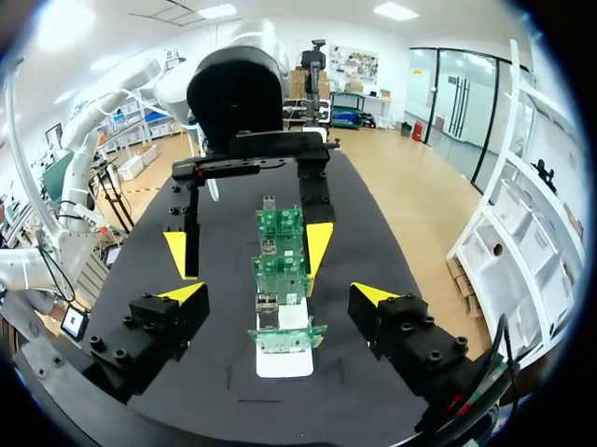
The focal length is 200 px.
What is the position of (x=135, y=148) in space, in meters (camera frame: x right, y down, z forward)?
(-3.375, -1.554, 3.266)

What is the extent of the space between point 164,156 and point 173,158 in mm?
343

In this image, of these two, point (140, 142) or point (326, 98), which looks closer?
point (326, 98)

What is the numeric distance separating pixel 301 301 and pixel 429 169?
2948mm

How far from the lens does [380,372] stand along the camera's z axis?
196mm

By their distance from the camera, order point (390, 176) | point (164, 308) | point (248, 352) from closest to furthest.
point (164, 308) < point (248, 352) < point (390, 176)

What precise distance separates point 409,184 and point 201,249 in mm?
2256

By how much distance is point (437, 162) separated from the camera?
8.104 ft

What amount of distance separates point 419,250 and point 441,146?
3146mm

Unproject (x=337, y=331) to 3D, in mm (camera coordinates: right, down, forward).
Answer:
(77, 174, 259)

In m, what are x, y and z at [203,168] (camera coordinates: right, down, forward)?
(-0.073, -0.044, 0.160)

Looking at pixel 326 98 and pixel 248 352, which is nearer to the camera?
pixel 248 352

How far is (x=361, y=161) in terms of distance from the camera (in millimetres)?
2311

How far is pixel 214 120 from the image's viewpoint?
0.129 meters

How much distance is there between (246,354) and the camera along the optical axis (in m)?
0.233

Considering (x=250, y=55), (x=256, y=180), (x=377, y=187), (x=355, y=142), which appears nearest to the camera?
(x=250, y=55)

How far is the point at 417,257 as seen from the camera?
1.193 metres

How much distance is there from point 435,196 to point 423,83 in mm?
3063

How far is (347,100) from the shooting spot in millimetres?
3427

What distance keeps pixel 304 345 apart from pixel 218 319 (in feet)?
0.532

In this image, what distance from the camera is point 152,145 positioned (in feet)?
9.137

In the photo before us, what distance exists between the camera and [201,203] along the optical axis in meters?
0.516

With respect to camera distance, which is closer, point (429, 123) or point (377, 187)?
point (377, 187)
